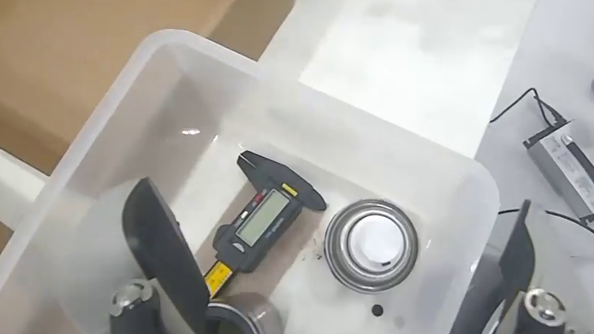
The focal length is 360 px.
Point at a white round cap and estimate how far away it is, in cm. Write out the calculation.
Position in the image: (375, 241)
Edges: (356, 223), (396, 263)
Apparent size = √((396 - 356)² + (263 - 223)²) = 57 px
Real size ≈ 3.6 cm
Distance = focal length · real size / apparent size = 360 · 3.6 / 57 = 22.7 cm
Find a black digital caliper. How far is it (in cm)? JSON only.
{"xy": [241, 244], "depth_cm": 23.5}
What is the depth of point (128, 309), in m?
0.08
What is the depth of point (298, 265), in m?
0.25
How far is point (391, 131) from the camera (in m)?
0.17
